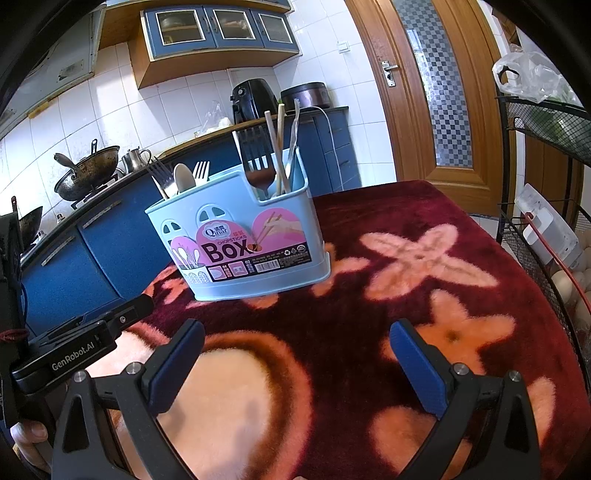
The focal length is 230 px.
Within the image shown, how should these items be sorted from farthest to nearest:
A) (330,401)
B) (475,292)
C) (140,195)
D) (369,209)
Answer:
1. (140,195)
2. (369,209)
3. (475,292)
4. (330,401)

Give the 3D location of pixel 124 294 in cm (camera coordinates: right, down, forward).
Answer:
(-56.6, 12.7, 58.1)

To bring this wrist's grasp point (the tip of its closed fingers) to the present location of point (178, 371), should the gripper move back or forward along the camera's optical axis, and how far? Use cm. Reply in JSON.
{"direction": "back", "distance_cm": 5.1}

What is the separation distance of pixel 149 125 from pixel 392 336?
1383mm

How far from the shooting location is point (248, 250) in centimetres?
23.2

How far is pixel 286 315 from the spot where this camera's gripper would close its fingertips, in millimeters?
88

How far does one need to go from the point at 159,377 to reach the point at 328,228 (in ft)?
1.041

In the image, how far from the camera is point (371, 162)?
146.3 cm

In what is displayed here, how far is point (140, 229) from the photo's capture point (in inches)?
23.64

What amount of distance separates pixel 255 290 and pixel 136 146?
1.181m

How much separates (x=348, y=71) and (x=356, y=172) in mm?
761

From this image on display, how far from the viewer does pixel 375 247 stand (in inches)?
10.69

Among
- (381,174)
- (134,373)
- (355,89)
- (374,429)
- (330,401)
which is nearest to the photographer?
(134,373)

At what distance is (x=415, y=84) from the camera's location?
90.0 centimetres

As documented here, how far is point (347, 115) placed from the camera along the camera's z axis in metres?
1.338

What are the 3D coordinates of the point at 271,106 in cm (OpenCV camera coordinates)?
(-14.0, -84.6, 107.3)

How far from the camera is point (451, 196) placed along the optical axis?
1.186m

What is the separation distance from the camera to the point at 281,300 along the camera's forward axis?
241mm

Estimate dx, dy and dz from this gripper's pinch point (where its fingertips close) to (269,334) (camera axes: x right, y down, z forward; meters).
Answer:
(-0.025, 0.034, 0.065)

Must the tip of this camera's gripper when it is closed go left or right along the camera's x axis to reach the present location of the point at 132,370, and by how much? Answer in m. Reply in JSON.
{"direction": "left", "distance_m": 0.063}

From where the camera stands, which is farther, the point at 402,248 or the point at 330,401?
the point at 402,248

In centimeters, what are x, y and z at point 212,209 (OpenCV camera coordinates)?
(-8.3, -4.6, 20.9)

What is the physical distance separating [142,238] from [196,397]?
0.644m

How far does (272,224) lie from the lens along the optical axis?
0.217 m

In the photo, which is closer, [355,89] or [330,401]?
[330,401]

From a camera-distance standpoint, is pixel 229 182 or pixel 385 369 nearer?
pixel 385 369

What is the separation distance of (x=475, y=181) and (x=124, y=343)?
1668 millimetres
